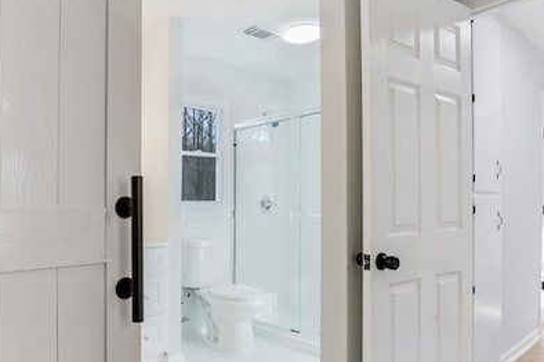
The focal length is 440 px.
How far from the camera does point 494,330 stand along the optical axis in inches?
120

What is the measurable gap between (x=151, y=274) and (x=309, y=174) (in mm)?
1536

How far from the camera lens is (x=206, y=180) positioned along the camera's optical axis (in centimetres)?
402

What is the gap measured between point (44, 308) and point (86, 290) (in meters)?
0.10

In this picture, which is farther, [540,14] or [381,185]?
[540,14]

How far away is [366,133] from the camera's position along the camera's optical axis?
5.55 feet

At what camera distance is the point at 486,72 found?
305cm

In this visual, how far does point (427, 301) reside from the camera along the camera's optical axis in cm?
195

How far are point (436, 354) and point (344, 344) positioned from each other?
470mm

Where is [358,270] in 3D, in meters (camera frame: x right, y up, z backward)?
(0.35, -0.37, -1.87)

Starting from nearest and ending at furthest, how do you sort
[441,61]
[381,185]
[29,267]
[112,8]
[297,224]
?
[29,267]
[112,8]
[381,185]
[441,61]
[297,224]

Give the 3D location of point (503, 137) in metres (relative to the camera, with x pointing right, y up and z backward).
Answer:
(1.57, 0.29, -3.30)

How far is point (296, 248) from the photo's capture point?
3723 millimetres

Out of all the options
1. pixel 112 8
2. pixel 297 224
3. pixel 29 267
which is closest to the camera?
pixel 29 267

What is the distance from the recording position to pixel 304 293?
3.59 meters

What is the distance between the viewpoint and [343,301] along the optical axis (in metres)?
1.82

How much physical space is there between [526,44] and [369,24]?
2.67m

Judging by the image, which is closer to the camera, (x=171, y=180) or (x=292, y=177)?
(x=171, y=180)

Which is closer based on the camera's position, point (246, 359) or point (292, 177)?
point (246, 359)

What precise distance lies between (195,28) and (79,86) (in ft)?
8.01

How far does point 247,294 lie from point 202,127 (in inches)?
63.4

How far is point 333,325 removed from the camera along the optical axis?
1.85 metres

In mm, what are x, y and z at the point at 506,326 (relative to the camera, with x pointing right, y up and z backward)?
(1625, -1034, -3310)
